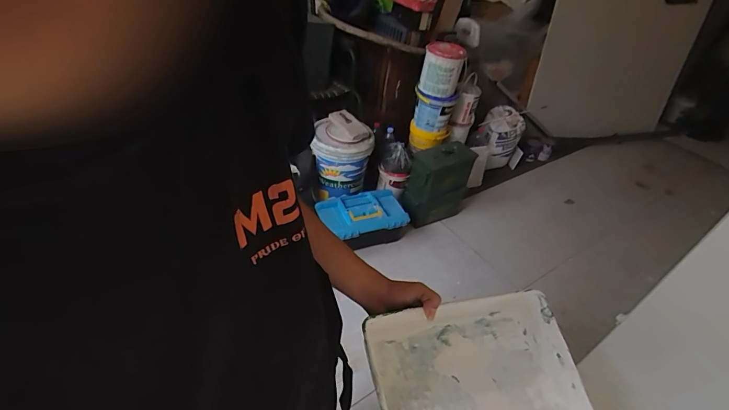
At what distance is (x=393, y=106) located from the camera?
2.062 metres

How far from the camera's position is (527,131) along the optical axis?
2.594m

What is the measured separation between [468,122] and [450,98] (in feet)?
1.000

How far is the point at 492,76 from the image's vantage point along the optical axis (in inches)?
93.59

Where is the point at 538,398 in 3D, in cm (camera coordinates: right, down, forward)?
(24.1, 26.8, 52.7)

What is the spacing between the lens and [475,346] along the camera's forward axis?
22.57 inches

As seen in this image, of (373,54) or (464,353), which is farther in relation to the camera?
(373,54)

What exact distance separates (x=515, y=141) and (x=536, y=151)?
33.1cm

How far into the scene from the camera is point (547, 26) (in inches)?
93.67

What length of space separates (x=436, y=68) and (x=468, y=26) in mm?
585

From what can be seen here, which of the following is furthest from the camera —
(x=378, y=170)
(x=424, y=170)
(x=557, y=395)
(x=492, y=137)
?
(x=492, y=137)

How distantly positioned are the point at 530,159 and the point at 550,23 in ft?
2.764

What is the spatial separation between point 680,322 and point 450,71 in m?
1.230

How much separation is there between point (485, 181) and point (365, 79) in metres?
1.046

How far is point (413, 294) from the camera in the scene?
1.718 feet

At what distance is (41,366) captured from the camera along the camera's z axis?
196 millimetres

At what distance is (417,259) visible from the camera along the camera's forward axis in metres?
2.014

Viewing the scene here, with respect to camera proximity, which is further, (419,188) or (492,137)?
(492,137)

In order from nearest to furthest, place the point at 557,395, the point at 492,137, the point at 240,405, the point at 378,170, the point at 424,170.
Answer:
the point at 240,405 < the point at 557,395 < the point at 424,170 < the point at 378,170 < the point at 492,137

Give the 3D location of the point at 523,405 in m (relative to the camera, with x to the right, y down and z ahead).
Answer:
(0.216, 0.272, 0.517)

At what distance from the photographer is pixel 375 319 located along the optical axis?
1.645 ft

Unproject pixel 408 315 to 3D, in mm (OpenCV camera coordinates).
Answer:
(60, 150, 519)
